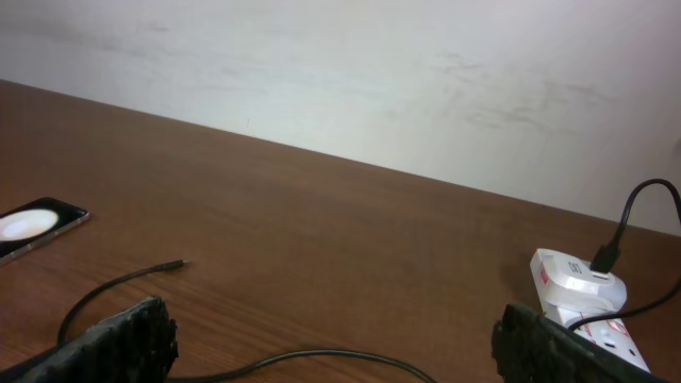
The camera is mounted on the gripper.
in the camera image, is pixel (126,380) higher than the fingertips No
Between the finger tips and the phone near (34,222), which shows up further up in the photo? The phone near (34,222)
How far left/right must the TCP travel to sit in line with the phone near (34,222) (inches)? Left by 12.9 inches
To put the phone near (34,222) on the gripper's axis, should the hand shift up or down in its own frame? Down
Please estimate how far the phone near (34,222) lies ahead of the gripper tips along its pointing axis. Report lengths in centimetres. About 24.7 centimetres
